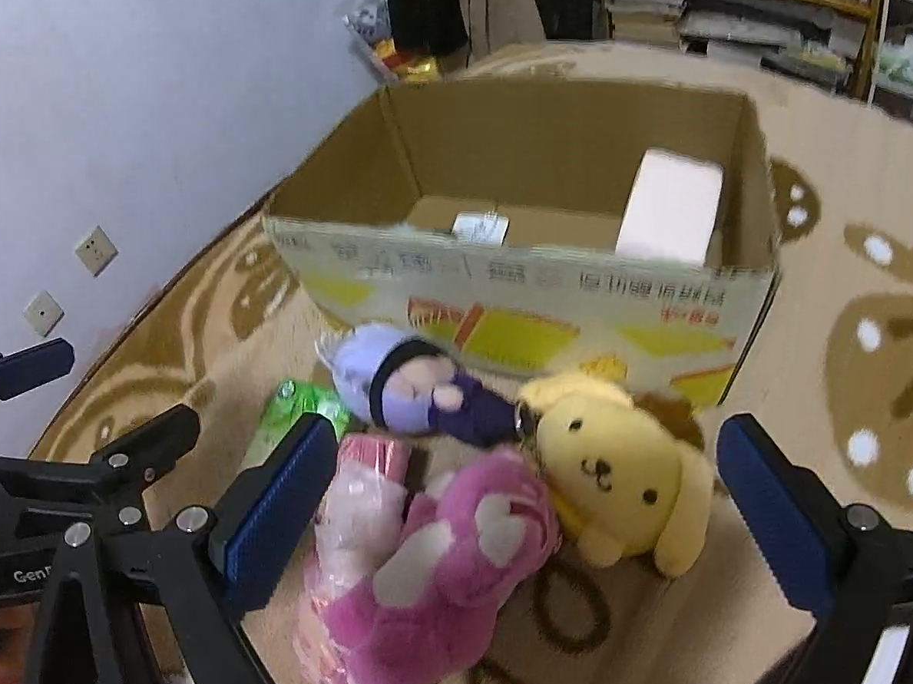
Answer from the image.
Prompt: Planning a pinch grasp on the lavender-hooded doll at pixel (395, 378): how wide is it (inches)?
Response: 1.9 inches

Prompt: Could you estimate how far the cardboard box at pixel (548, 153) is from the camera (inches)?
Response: 12.3 inches

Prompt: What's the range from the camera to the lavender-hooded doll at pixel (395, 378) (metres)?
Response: 0.209 metres

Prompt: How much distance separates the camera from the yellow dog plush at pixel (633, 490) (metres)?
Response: 0.181 metres

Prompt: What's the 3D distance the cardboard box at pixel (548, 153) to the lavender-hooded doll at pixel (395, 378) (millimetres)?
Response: 184 millimetres

